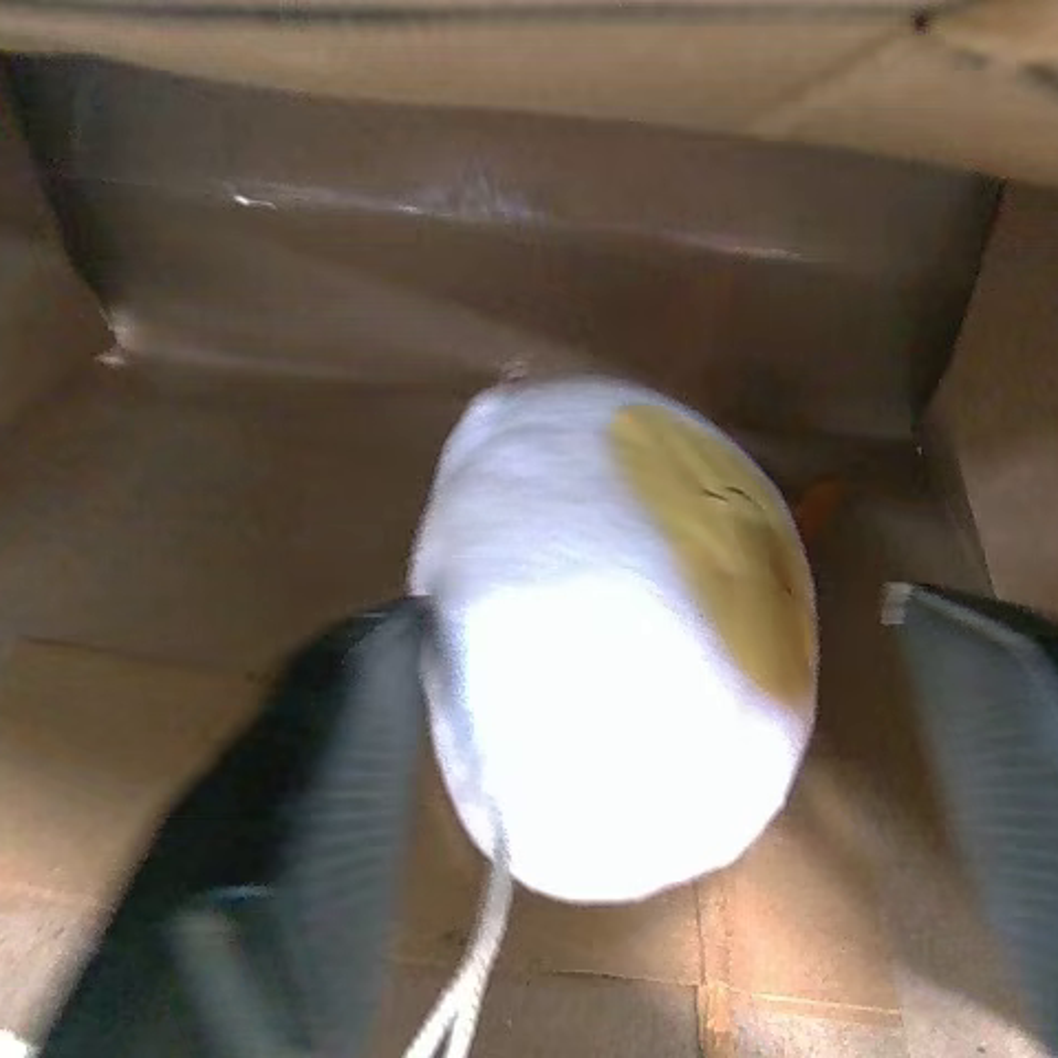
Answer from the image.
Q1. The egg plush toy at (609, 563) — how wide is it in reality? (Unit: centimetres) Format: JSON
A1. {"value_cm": 5.1}

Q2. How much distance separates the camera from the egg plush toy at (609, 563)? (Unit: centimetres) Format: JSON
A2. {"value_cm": 9.8}

